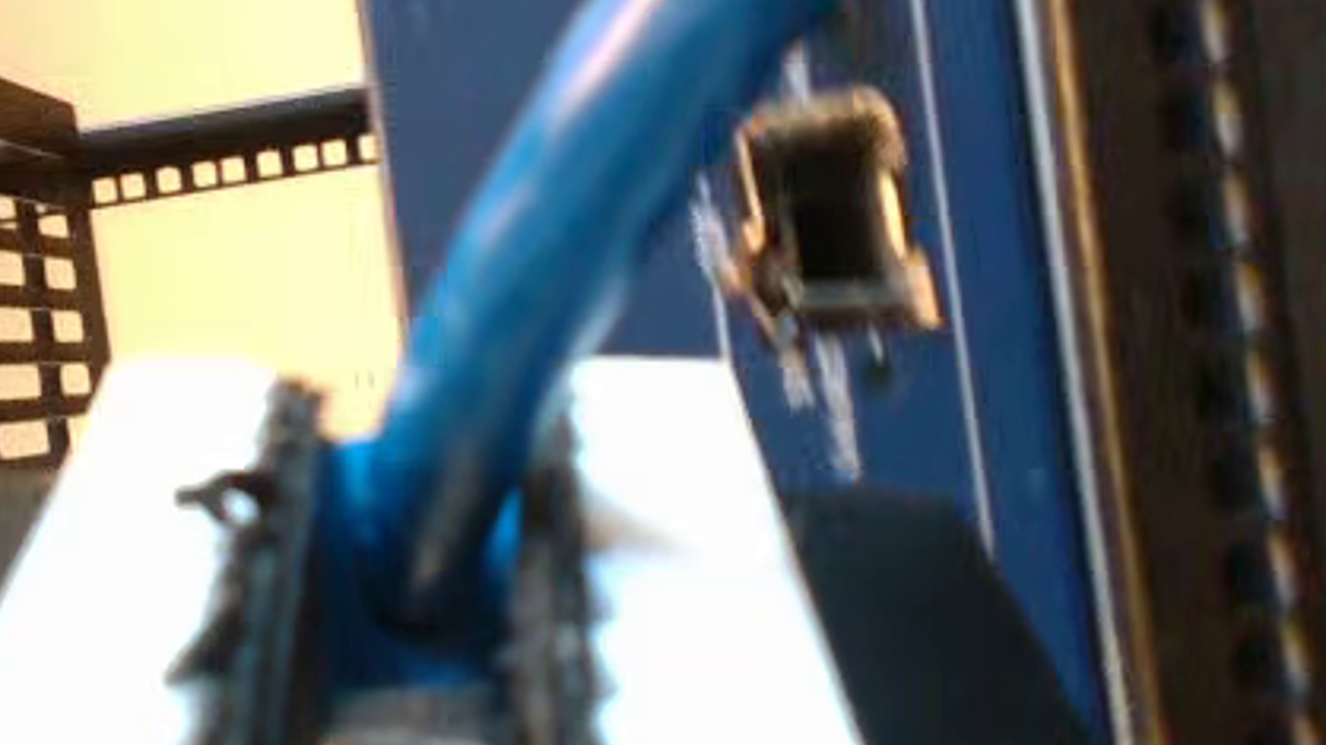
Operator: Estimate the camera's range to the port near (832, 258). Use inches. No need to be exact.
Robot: 5 in
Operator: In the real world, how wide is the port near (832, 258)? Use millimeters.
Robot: 11 mm
